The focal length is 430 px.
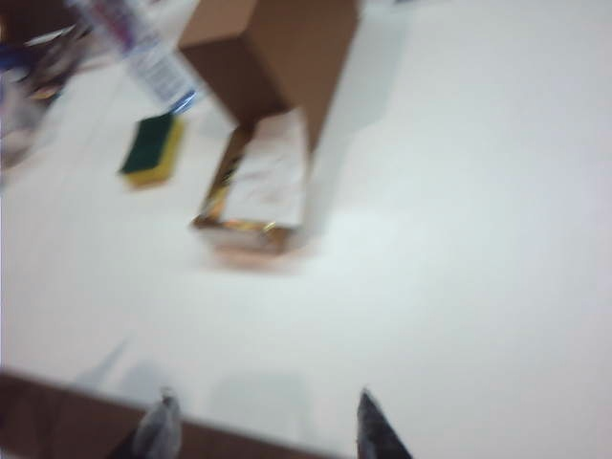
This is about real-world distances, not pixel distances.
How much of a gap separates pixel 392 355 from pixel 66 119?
78.3 centimetres

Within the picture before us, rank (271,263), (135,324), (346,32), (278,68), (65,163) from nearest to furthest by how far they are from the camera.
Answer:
(278,68)
(271,263)
(135,324)
(346,32)
(65,163)

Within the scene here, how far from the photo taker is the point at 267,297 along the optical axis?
47.2cm

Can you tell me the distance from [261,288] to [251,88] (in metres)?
0.218

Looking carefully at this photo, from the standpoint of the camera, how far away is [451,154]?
1.525 feet

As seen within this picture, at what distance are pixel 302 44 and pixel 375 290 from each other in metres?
0.285

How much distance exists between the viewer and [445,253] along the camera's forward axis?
417 mm

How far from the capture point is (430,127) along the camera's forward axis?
0.491m

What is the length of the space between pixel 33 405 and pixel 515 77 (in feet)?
5.777

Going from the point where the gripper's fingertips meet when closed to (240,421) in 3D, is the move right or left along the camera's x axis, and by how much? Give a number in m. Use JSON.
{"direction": "left", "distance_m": 0.059}

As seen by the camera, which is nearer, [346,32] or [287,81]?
[287,81]

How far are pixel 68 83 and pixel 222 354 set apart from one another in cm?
75.4

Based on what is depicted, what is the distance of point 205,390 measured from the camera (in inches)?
17.61

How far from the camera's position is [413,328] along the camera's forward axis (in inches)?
15.60

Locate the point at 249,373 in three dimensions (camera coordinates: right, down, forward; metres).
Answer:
(-0.063, 0.146, 0.439)

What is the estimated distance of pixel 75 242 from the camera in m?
0.650

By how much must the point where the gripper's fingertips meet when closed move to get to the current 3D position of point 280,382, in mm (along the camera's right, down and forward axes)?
(-21, 112, 325)

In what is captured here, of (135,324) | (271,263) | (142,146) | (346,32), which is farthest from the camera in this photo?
(142,146)

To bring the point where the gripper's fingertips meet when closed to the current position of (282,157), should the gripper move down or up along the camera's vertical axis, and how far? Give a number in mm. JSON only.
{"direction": "up", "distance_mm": 115}

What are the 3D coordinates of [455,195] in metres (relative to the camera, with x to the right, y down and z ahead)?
(0.146, -0.033, 0.442)

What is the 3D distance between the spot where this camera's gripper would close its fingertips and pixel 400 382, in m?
0.312

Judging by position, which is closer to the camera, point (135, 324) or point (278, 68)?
point (278, 68)

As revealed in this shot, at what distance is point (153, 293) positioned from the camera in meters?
0.540

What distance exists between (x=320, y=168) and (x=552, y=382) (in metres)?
0.322

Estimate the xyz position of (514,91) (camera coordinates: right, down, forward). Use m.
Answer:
(0.218, -0.147, 0.469)

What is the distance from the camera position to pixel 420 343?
0.388m

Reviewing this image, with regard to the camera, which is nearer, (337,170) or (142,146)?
(337,170)
